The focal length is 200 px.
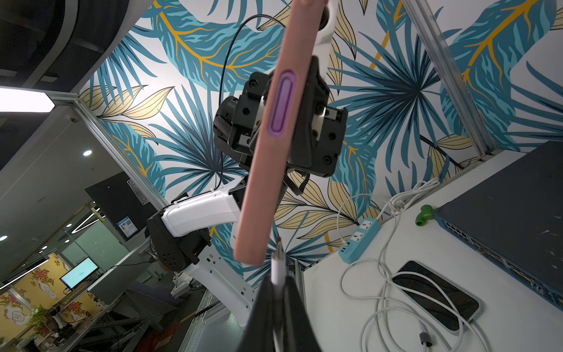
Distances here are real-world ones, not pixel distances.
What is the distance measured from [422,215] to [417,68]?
41.1 centimetres

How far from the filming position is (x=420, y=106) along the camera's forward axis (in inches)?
24.77

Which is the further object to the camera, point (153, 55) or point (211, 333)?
point (211, 333)

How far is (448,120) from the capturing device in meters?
0.635

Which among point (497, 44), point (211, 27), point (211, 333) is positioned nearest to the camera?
point (497, 44)

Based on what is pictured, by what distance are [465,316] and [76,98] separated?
1.165 meters

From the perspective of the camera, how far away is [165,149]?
70.9 centimetres

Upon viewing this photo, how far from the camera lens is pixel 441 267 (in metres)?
0.433

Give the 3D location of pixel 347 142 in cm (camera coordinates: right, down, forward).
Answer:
(23.7, -9.6, 66.5)

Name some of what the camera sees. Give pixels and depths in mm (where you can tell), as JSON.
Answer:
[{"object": "light blue power strip", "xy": [361, 240], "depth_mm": 608}, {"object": "charging cable", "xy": [278, 270]}]

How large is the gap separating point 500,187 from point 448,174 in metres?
0.251

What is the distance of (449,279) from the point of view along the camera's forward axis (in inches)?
16.00

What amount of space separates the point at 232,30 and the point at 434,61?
614 millimetres

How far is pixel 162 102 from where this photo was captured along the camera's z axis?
26.23 inches

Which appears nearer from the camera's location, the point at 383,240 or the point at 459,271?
the point at 459,271

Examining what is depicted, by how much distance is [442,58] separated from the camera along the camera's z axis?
569 millimetres

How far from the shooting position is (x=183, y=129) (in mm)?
686

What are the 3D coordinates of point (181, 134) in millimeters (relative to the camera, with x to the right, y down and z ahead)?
(-331, -125, 690)
